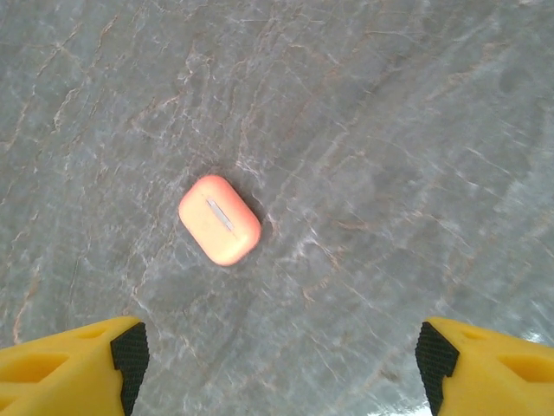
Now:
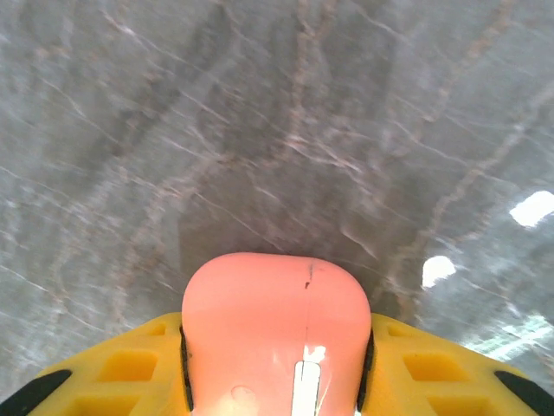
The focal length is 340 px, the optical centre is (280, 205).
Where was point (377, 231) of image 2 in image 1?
[263, 195]
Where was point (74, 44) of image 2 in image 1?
[182, 133]
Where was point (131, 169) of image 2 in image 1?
[190, 170]
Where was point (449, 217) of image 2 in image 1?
[286, 191]
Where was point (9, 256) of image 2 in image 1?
[144, 201]
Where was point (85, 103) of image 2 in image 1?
[181, 150]
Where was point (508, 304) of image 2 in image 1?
[311, 228]
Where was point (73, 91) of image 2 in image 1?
[179, 146]
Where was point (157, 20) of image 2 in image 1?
[205, 128]
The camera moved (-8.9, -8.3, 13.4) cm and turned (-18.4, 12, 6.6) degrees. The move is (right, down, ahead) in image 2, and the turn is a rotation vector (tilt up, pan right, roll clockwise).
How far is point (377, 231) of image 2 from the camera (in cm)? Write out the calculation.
Same point in image 1: (263, 195)
Lens distortion: small
Without the rotation = (263, 195) rotated by (18.4, -12, -6.6) degrees = (178, 85)
Parallax in x = 178 - 377 = -199 px
Pixels from centre = 178 - 280 = -102 px
Depth = (focal length × move right - pixels from centre × move ahead) / parallax = (340 × (-8.9) - (-102) × 13.4) / (-199) = (-3026 - (-1366.8)) / (-199) = -1659.2 / (-199) = 8.3 cm
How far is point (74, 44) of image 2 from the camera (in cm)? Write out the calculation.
Same point in image 1: (182, 133)
Lens distortion: small
Without the rotation = (182, 133) rotated by (18.4, -12, -6.6) degrees = (61, 11)
Parallax in y = 11 - 44 = -33 px
Pixels from centre = 11 - 205 = -194 px
Depth = (focal length × move down - pixels from centre × move ahead) / parallax = (340 × (-8.3) - (-194) × 13.4) / (-33) = (-2822 - (-2599.6)) / (-33) = -222.4 / (-33) = 6.7 cm
